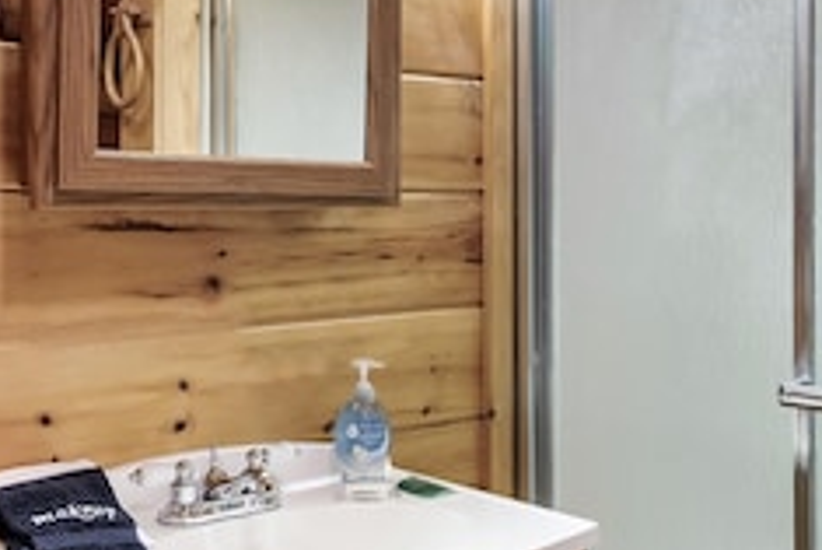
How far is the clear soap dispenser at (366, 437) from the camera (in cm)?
165.6
